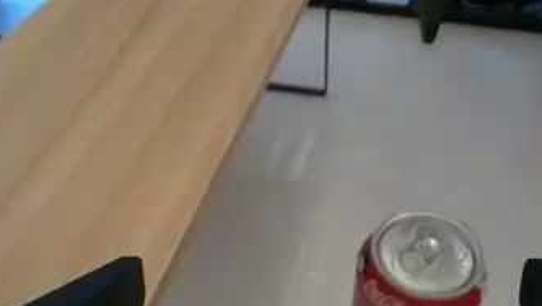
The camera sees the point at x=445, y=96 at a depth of 531mm.
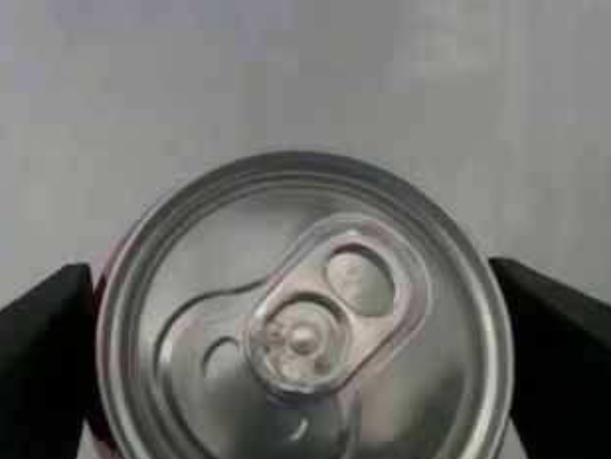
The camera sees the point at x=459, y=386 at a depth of 86mm.
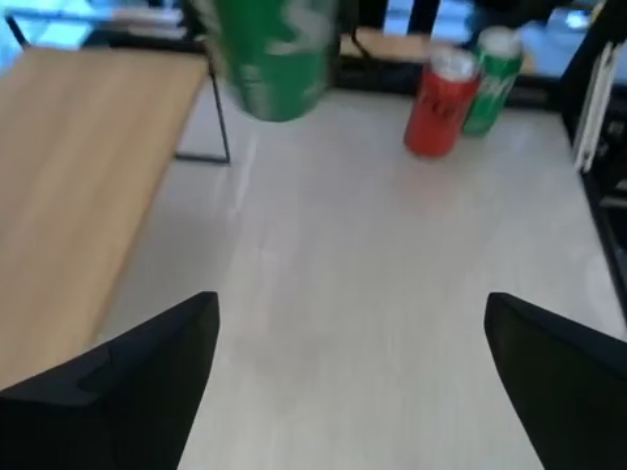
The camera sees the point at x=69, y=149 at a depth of 338mm.
